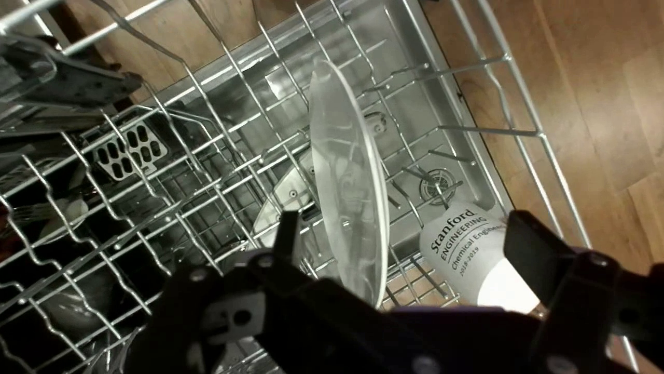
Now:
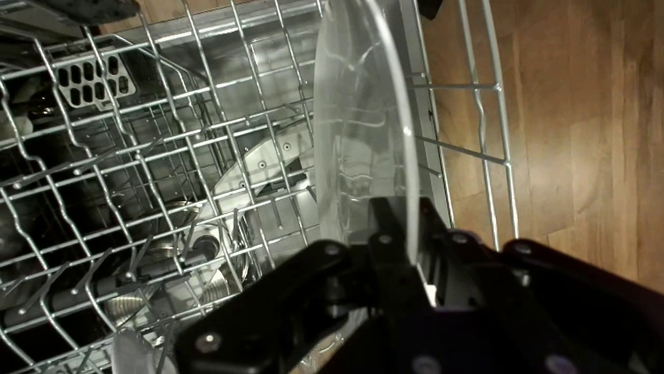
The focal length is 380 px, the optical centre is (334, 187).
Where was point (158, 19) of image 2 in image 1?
[178, 78]
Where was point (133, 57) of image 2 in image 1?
[159, 121]
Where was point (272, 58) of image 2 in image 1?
[286, 85]
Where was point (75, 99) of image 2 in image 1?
[118, 173]
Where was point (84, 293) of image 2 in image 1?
hidden
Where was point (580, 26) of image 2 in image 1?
out of view
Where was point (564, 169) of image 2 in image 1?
[627, 113]
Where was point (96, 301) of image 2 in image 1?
hidden
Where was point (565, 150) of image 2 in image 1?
[622, 93]
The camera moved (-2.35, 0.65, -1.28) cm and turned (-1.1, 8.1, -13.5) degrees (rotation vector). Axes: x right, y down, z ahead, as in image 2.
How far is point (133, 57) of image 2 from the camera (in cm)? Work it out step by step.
Match in image 1: (159, 121)
Lens distortion: small
Without the rotation = (159, 121) rotated by (1.1, -8.1, 13.5) degrees = (112, 59)
Shift in x = 112 − 133 = -21 px
Pixels from centre = 112 − 334 = -222 px
Depth = (focal length × move right − pixels from centre × move ahead) / shift = (380 × (-2.35) − (-222) × (-1.28)) / (-21) = (-893 − 284.16) / (-21) = -1177.16 / (-21) = 56.1 cm
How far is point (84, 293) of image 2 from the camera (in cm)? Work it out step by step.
Match in image 1: hidden, so can't triangulate
Estimated depth ≈ 37.4 cm
